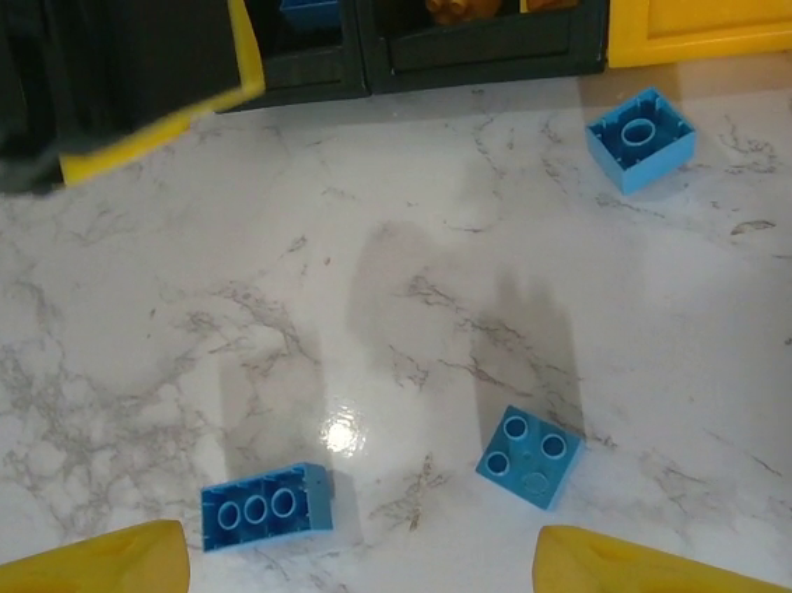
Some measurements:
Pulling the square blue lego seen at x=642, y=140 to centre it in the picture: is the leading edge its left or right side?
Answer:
left
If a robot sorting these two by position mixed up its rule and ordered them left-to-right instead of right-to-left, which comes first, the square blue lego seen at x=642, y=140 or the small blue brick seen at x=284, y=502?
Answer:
the small blue brick
